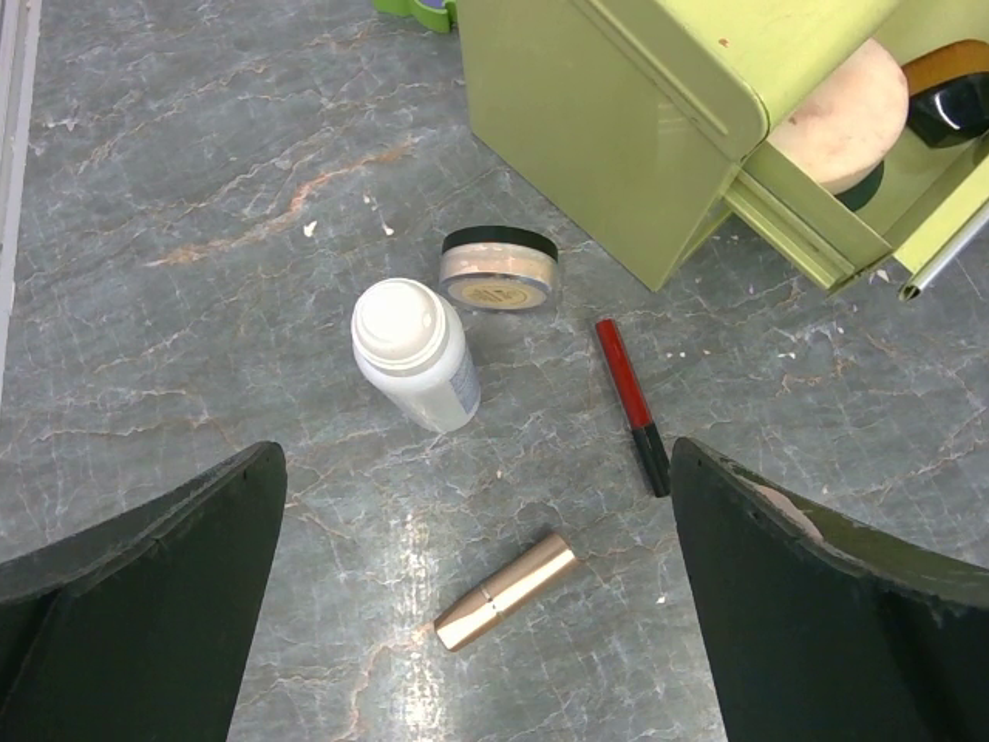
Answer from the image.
Prompt: Horizontal alignment with the red-and-black pencil requires moving which way, left or right?
Response: right

Prompt: Left or right: which way must the jaws travel to line up with the rose-gold tube?
Response: right

Prompt: Depth reading at the red-and-black pencil (cm)? Round it.
Response: 36 centimeters

Prompt: How much farther forward along the approach axis is the rose-gold tube than the fingertips (cm)? Round it.
Response: 5 centimeters

Prompt: if the hand moves 10 centimeters straight ahead, does it still fall short of the white plastic bottle
Response: no

Prompt: gripper to the small round tan jar: go left or go right?
Response: right

Prompt: sideways offset the white plastic bottle vs gripper
[cm] Round it.
Response: left 2 centimeters

